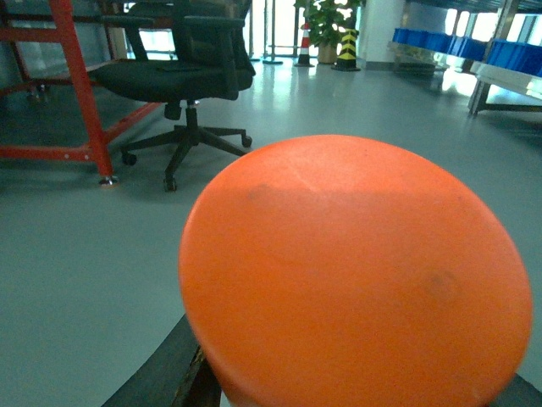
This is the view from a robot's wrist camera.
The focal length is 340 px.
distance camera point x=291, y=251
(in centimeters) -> 7.0 cm.
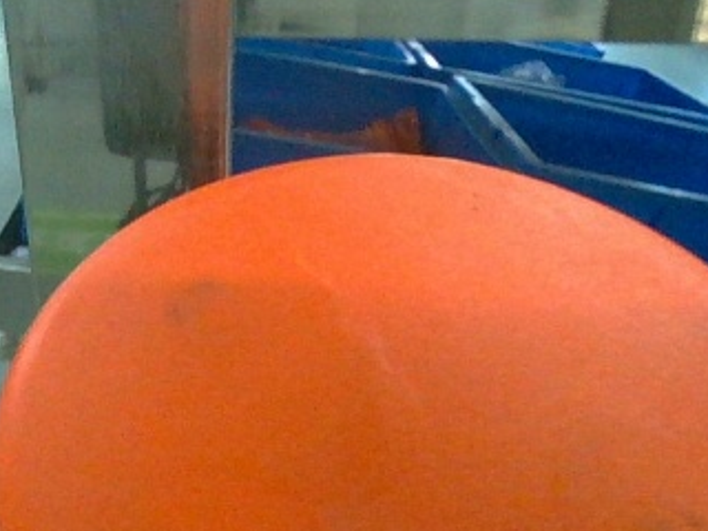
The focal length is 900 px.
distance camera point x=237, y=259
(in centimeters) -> 8.0 cm.
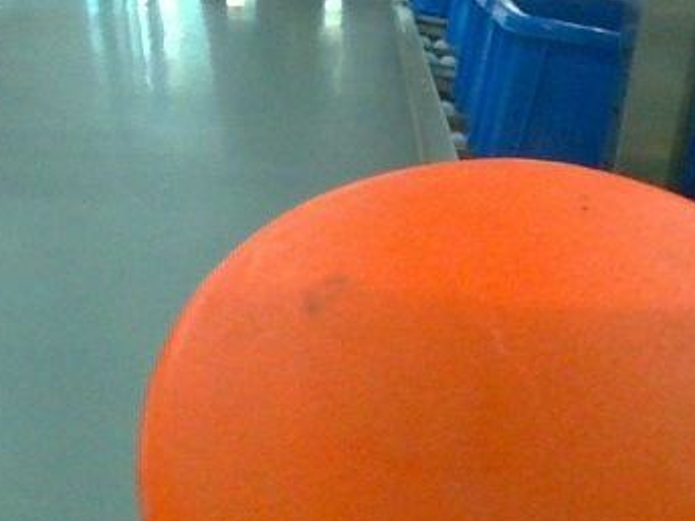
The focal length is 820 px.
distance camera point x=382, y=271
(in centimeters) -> 8.3 cm.
